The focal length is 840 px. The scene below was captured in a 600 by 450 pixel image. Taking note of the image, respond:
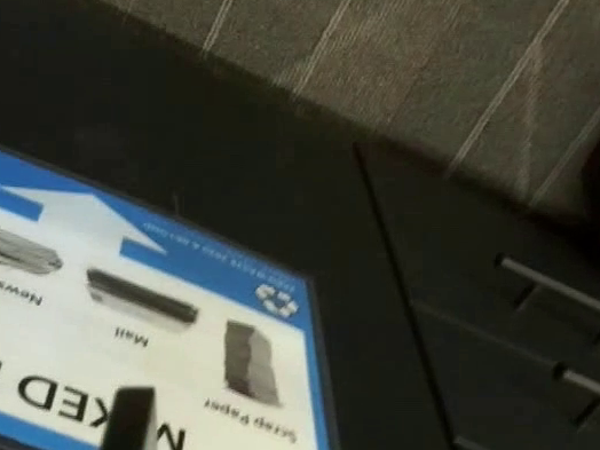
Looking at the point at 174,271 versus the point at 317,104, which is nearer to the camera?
the point at 174,271

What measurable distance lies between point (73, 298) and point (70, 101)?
0.229m

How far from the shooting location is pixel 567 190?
1007 mm

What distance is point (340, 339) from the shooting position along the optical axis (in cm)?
47.1

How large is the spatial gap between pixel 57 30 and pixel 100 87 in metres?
0.092

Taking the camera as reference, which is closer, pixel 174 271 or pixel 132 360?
pixel 132 360

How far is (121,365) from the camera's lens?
352 millimetres

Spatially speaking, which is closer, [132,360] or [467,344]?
[132,360]

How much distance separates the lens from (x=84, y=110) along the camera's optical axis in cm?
56.3

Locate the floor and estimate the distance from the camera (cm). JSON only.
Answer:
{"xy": [393, 12], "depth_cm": 89.7}

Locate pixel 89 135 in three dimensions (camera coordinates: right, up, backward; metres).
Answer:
(-0.135, 0.057, -0.536)

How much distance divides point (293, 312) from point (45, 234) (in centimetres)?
14.4

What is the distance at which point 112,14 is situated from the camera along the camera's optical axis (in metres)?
0.846

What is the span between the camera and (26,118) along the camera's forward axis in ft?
1.672

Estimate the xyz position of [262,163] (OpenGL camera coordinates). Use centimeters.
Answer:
(-2.9, 4.7, -64.8)

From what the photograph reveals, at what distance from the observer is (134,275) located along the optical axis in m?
0.418

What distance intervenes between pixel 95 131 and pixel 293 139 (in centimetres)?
23.1

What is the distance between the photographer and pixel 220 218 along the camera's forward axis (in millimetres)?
527
